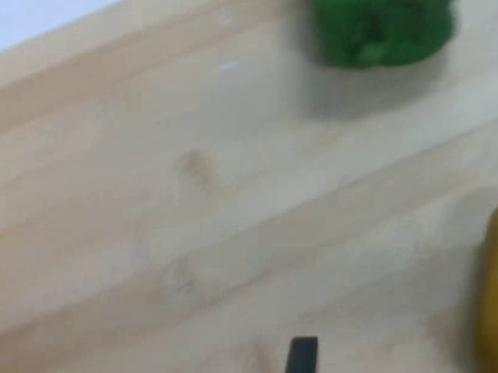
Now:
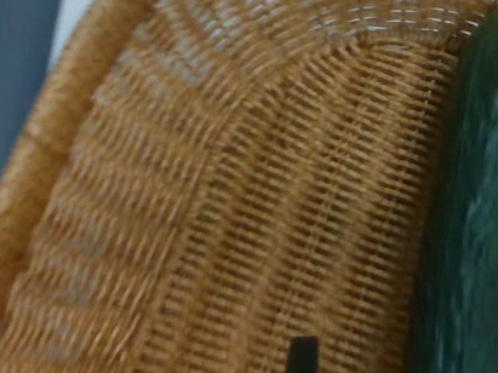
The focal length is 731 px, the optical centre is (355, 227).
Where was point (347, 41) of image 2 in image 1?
out of view
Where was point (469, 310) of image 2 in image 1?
out of view
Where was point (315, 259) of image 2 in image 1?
out of view
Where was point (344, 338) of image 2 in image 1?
out of view
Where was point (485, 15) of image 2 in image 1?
out of view
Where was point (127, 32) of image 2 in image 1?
out of view
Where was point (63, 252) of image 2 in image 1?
out of view
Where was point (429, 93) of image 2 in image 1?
out of view
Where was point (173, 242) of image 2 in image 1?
out of view
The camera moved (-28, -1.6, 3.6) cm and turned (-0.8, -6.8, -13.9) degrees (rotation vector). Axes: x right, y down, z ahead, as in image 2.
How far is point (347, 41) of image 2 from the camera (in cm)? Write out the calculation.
Same point in image 1: out of view, so can't triangulate
Depth by eye ≈ 35.3 cm
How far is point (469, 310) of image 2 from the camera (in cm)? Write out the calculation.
Same point in image 1: out of view, so can't triangulate
Depth by eye ≈ 26.6 cm
